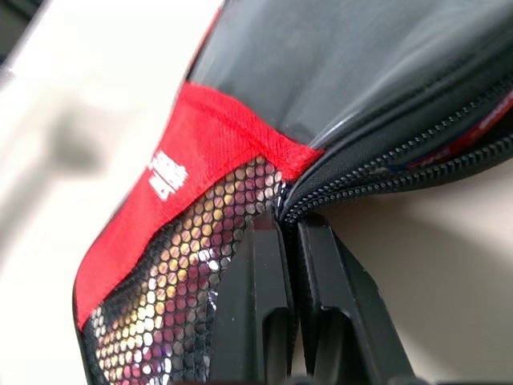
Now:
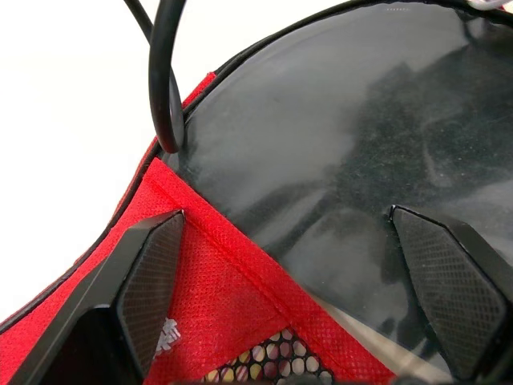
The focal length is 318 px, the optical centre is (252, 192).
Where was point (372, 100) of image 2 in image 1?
out of view
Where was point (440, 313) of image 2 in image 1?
on the gripper
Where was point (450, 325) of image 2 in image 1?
on the gripper
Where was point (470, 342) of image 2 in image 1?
on the gripper
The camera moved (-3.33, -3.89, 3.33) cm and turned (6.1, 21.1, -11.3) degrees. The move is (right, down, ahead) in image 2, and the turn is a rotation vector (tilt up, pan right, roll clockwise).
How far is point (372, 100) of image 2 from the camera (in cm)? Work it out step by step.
Same point in image 1: out of view, so can't triangulate
Depth by eye ≈ 11.9 cm
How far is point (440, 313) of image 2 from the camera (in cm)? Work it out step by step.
Same point in image 1: it moves with the camera, so can't triangulate
Depth by eye ≈ 7.6 cm
